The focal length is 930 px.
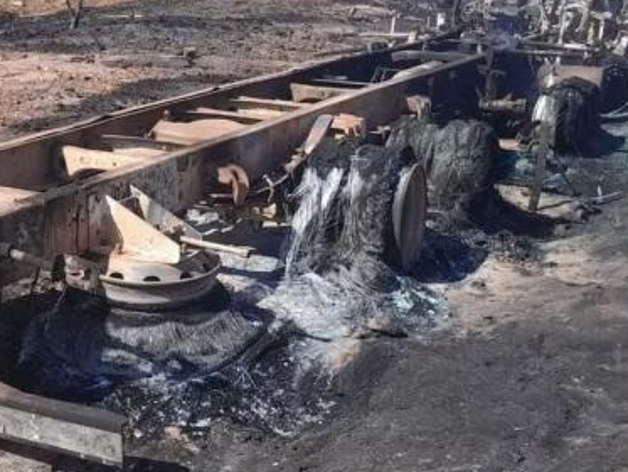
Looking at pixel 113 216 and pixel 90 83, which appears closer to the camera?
pixel 113 216

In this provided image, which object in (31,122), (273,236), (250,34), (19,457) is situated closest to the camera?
(19,457)

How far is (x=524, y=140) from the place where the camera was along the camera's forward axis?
791cm

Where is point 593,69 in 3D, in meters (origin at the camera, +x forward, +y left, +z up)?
(9.00, -2.65, 1.58)

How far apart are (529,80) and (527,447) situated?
619 centimetres

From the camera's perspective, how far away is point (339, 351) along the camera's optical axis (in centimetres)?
412

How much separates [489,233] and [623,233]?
84 centimetres

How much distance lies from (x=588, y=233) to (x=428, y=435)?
10.1ft

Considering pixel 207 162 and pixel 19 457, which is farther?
pixel 207 162

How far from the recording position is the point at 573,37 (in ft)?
36.8

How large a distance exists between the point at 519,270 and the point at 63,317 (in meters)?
2.77

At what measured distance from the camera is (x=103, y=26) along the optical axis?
15875 mm

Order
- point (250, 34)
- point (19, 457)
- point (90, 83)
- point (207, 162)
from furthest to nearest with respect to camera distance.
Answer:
point (250, 34) > point (90, 83) > point (207, 162) > point (19, 457)

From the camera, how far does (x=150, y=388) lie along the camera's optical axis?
363cm

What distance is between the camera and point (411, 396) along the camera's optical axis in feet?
12.3

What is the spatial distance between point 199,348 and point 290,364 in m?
0.46

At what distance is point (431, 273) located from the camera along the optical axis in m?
5.21

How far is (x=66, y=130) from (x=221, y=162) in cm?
85

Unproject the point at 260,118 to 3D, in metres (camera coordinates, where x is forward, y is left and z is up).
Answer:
(5.59, 0.33, 0.71)

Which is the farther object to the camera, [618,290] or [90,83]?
[90,83]

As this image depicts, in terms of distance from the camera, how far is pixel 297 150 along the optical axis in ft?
17.2

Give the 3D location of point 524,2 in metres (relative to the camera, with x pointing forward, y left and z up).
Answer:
(11.91, -2.67, 2.97)

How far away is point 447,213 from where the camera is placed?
5.96m
